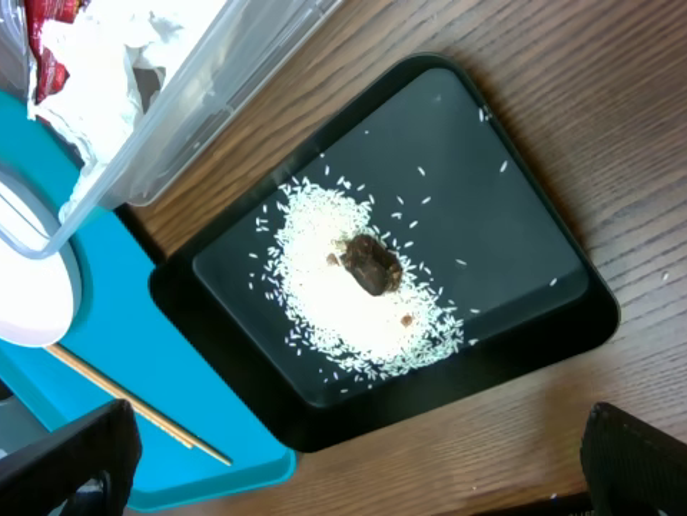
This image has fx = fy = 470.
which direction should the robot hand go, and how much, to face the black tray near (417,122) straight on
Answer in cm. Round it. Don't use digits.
right: three centimetres / up: three centimetres

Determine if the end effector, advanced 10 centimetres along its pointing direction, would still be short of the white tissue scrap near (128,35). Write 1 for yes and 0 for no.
1

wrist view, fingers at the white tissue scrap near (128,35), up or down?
up

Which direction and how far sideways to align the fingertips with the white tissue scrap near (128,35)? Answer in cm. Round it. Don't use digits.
left: thirteen centimetres

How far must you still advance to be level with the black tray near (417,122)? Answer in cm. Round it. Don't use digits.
twenty-one centimetres

